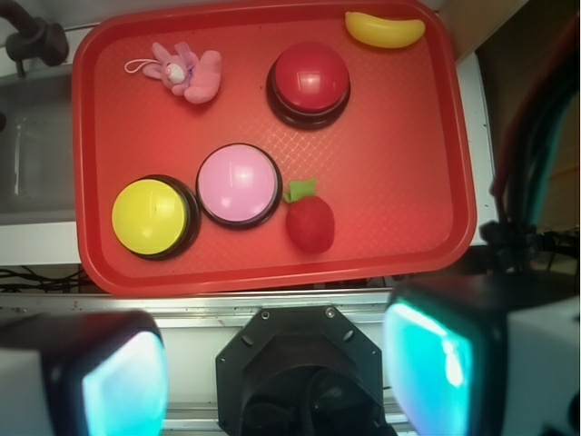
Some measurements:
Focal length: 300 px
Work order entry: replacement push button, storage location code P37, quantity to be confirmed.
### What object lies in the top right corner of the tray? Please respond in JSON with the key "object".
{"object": "toy banana"}

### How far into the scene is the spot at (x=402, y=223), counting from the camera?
Approx. 309 mm

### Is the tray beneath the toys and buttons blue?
No, the tray is red.

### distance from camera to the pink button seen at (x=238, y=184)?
Approx. 279 mm

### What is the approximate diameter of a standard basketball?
About 24 centimetres

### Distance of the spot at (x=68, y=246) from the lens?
Approx. 295 mm

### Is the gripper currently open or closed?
The gripper is open.

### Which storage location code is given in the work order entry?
P37

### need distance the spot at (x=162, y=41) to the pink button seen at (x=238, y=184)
Approx. 190 mm

